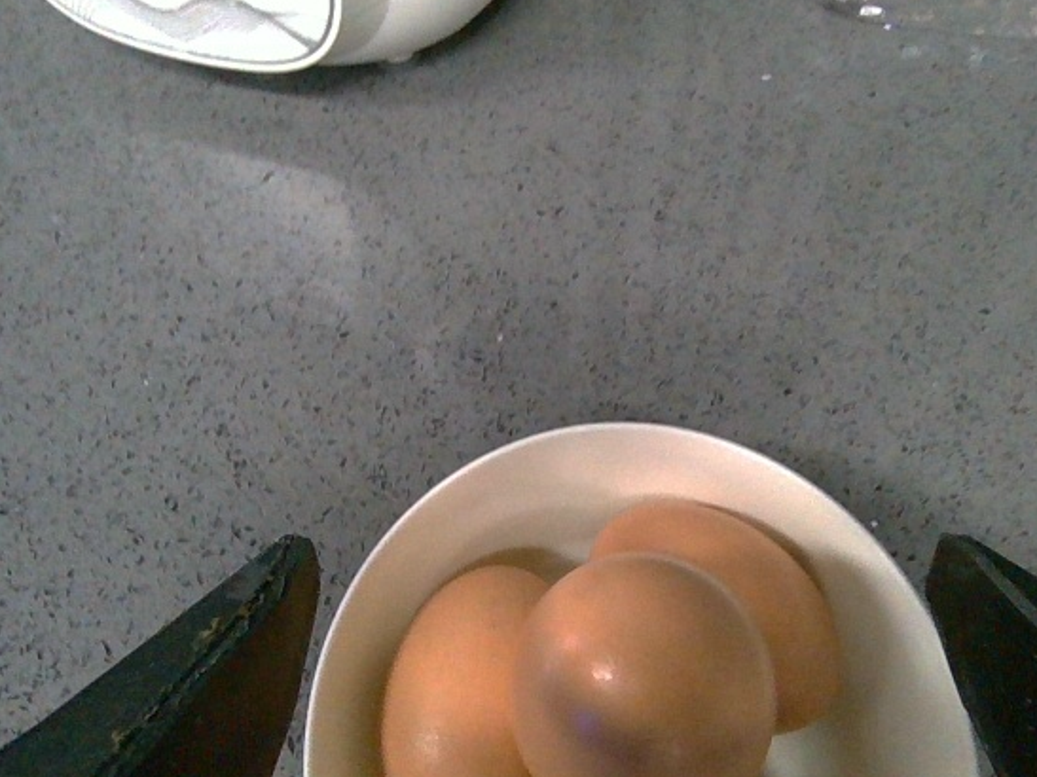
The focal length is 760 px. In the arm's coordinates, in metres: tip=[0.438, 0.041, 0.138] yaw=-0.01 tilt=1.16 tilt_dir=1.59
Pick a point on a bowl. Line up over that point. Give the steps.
Bowl: pixel (546, 493)
Going straight down, the gripper lands at: (603, 591)
Offset right in the image ≈ -0.010 m
Offset up in the image ≈ 0.039 m
Image right, in the arm's axes = (cos(yaw), sin(yaw)) = (cos(-0.01), sin(-0.01)) = (1.000, -0.010)
Image up, in the arm's axes = (-sin(yaw), cos(yaw)) = (0.010, 1.000)
Move = offset right · image right + offset up · image up = -0.010 · (1.000, -0.010) + 0.039 · (0.010, 1.000) = (-0.010, 0.039) m
Target = tip + move = (0.438, 0.041) + (-0.010, 0.039) = (0.428, 0.080) m
Length of the move = √((-0.010)² + 0.039²) = 0.040 m
Lined up already (within 0.02 m)? 0.040 ≥ 0.02, so no
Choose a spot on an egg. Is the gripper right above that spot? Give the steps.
Egg: pixel (643, 719)
Going straight down, the gripper lands at: (603, 591)
Offset right in the image ≈ 0.005 m
Offset up in the image ≈ -0.017 m
Image right, in the arm's axes = (cos(yaw), sin(yaw)) = (cos(-0.01), sin(-0.01)) = (1.000, -0.010)
Image up, in the arm's axes = (-sin(yaw), cos(yaw)) = (0.010, 1.000)
Move = offset right · image right + offset up · image up = 0.005 · (1.000, -0.010) + (-0.017) · (0.010, 1.000) = (0.005, -0.017) m
Target = tip + move = (0.438, 0.041) + (0.005, -0.017) = (0.443, 0.024) m
Length of the move = √(0.005² + (-0.017)²) = 0.018 m
Lined up (within 0.02 m)? 0.018 < 0.02, so yes
